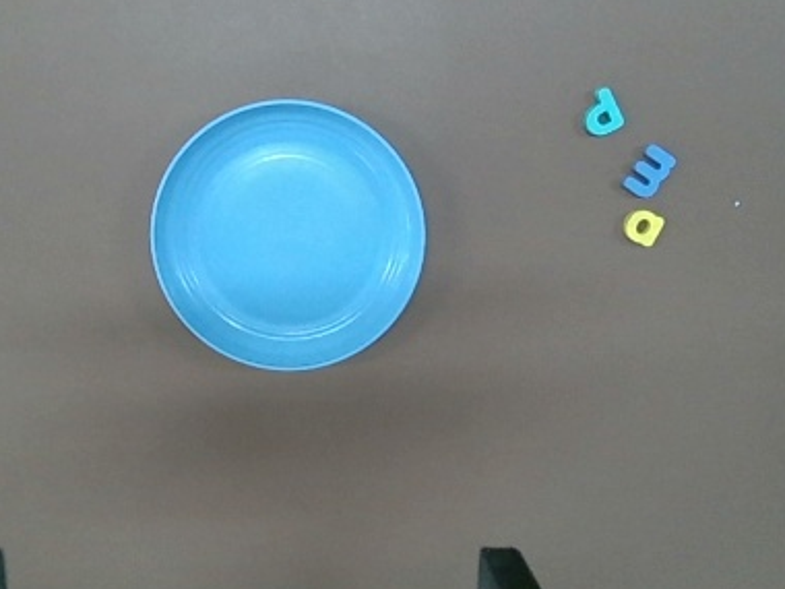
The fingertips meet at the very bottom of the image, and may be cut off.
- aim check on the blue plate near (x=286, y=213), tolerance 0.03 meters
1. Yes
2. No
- 2. No
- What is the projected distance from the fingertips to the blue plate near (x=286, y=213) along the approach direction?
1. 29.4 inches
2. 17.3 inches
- 2. 17.3 inches
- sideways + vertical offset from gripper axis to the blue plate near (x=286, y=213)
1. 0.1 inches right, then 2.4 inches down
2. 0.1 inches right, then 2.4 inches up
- 2. 0.1 inches right, then 2.4 inches up
